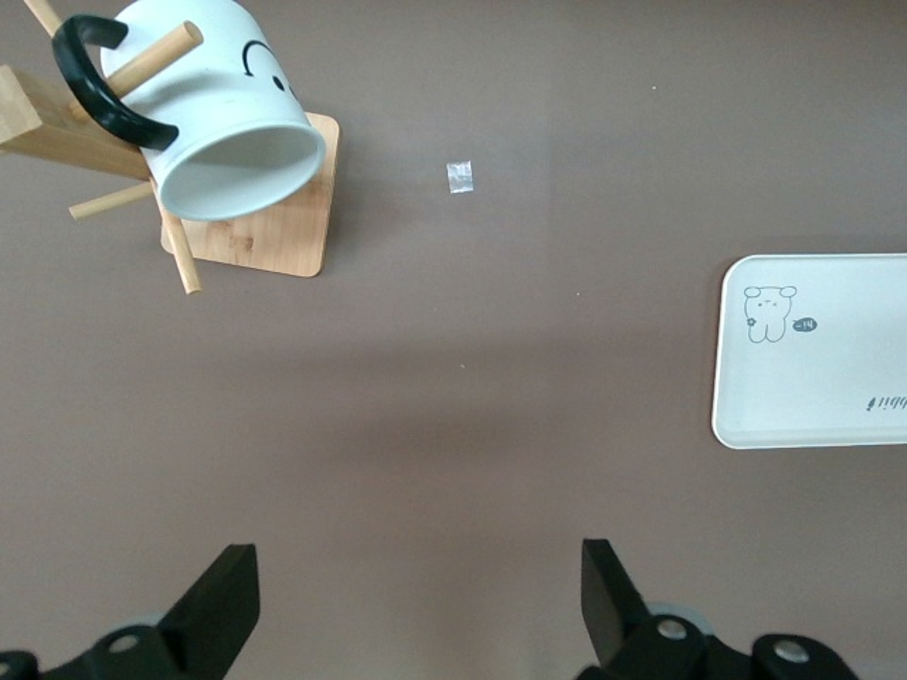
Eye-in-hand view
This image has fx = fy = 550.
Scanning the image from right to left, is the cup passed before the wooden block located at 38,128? yes
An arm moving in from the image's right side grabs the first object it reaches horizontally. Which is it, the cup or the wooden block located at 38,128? the cup
